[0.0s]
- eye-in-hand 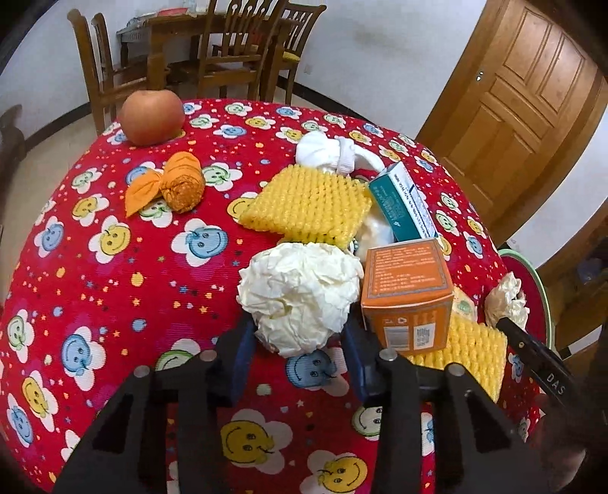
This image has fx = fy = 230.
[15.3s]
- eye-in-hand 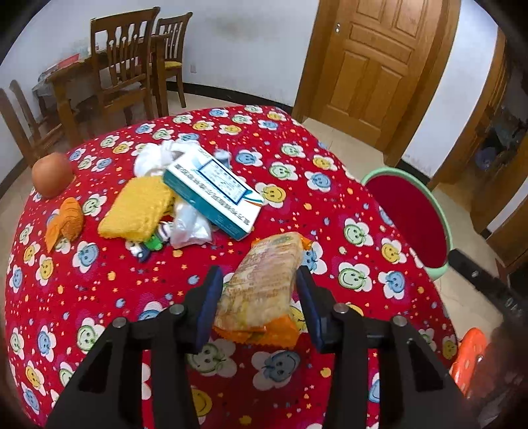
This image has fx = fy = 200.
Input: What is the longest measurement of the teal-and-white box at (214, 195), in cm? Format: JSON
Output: {"estimate_cm": 8.8}
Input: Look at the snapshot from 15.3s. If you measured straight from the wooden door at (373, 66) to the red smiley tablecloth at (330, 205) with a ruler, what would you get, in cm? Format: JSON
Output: {"estimate_cm": 165.0}
